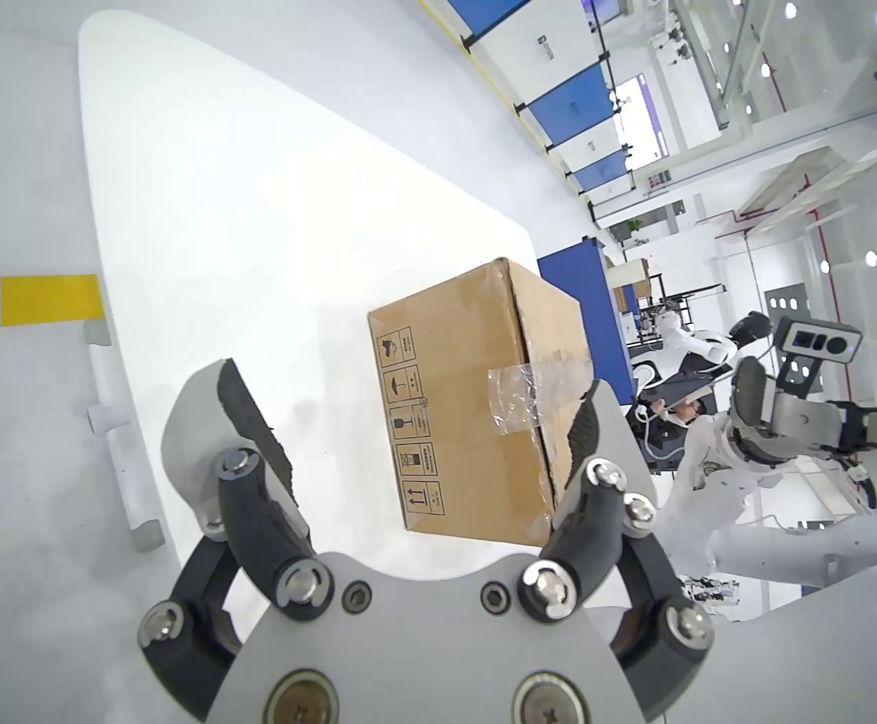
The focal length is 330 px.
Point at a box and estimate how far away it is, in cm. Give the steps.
Pixel: (467, 478)
Edges: (468, 272), (515, 542)
Span in the image = √((515 - 468)² + (542 - 272)²) = 274 px
Actual span ≈ 23.1 cm
Depth = focal length × actual span / span in the image = 330 × 23.1 / 274 = 27.8 cm
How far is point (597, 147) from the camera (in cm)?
537.0
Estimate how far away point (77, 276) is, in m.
0.178
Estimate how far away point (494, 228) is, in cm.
74.5
